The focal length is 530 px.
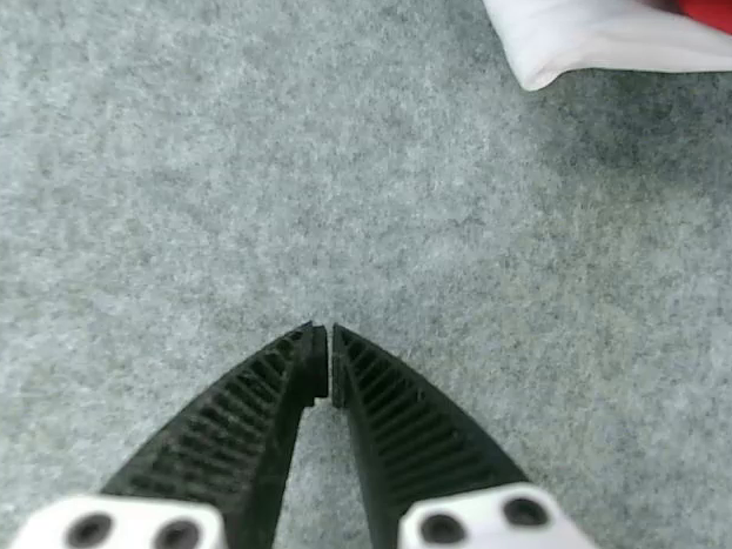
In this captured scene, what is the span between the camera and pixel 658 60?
0.417 feet

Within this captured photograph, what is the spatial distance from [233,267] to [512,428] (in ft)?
0.274

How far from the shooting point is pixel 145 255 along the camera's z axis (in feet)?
0.429

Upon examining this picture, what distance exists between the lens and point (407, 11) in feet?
0.455

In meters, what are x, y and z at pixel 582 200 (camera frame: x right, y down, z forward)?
(0.058, -0.020, 0.145)

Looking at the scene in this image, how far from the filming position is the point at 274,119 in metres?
0.134

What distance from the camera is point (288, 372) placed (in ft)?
0.355

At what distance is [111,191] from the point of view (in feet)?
0.426

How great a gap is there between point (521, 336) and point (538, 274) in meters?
0.017

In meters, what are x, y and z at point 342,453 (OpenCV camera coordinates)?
(-0.006, 0.045, 0.136)

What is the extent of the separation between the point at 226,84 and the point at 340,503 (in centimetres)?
10.9

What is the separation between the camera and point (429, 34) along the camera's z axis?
0.139 metres

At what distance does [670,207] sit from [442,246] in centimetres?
6.5

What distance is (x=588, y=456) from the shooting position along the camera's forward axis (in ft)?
0.471

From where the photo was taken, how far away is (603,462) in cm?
14.4

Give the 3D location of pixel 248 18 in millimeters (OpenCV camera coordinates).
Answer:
(-30, -64, 134)

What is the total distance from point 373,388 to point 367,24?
0.303ft

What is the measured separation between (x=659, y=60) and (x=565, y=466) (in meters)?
0.104
